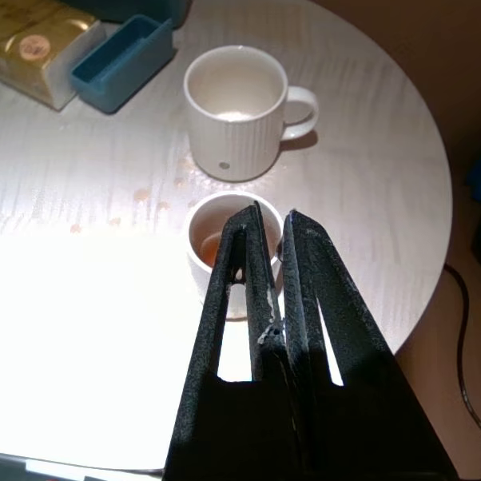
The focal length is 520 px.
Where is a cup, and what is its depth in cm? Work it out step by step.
Position in the image: (238, 89)
Edge pixels: (192, 155), (281, 66)
Size in the image = √((281 - 192)² + (155 - 66)²) = 126 px
True size ≈ 11.9 cm
Depth = focal length · true size / size in the image = 520 · 11.9 / 126 = 49.1 cm
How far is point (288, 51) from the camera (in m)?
0.615
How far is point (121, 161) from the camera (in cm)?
53.7
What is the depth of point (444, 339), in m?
0.770
